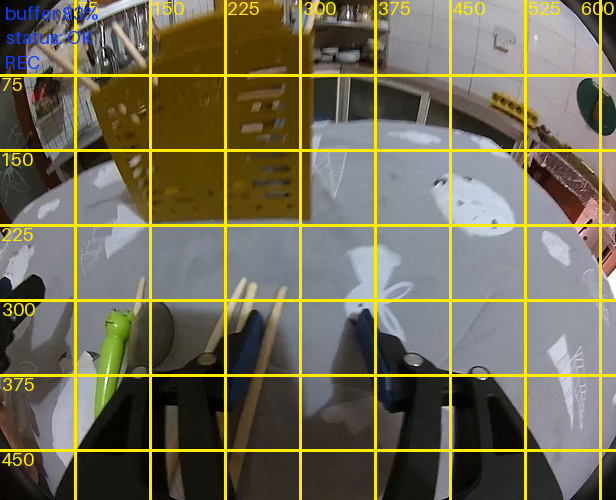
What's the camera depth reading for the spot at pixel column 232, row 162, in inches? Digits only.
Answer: 5.5
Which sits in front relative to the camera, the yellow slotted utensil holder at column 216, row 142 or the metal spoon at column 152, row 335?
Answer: metal spoon
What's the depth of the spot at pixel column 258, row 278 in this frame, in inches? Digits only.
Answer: 5.6
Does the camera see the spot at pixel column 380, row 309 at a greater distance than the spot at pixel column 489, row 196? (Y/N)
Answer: N
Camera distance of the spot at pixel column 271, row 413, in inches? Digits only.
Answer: 3.6
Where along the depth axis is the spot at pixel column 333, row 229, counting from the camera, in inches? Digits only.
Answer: 6.6
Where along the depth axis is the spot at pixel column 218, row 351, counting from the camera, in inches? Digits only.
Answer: 3.2
